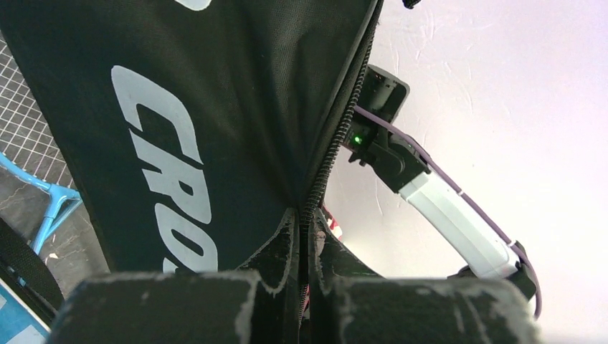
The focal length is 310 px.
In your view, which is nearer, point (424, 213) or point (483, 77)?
point (424, 213)

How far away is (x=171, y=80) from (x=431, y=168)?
0.372 meters

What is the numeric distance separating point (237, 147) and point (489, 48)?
0.661 m

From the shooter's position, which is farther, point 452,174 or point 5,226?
point 452,174

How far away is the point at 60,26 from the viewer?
0.453 feet

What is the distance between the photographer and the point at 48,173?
0.306m

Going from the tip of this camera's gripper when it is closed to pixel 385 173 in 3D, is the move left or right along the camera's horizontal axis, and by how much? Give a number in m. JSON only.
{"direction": "right", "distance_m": 0.106}

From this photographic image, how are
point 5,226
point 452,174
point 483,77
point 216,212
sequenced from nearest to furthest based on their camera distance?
point 216,212, point 5,226, point 483,77, point 452,174

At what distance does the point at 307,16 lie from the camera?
101 millimetres

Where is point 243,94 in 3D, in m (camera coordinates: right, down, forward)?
(-0.026, -0.031, 0.123)

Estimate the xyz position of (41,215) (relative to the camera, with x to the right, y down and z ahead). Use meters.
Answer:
(-0.260, 0.041, 0.299)

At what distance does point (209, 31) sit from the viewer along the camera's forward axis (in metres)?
0.118

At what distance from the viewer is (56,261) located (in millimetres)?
305

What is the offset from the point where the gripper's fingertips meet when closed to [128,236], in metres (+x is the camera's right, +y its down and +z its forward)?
(-0.110, 0.021, 0.041)

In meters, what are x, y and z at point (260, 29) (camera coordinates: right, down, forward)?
(-0.017, -0.050, 0.108)

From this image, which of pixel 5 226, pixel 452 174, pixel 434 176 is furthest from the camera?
pixel 452 174

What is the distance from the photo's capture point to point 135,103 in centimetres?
14.5

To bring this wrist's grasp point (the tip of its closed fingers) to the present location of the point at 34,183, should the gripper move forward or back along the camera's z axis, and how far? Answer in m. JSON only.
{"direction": "forward", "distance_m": 0.140}

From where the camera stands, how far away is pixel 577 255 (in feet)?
2.161

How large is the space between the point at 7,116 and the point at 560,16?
2.653 feet

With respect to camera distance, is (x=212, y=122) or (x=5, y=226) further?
(x=5, y=226)

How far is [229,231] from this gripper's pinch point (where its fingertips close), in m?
0.040

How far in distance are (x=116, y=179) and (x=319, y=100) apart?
13.2 centimetres

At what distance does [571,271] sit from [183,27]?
2.882 feet

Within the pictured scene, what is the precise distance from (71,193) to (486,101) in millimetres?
716

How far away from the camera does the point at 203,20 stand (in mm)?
117

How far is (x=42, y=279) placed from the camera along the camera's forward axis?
0.277m
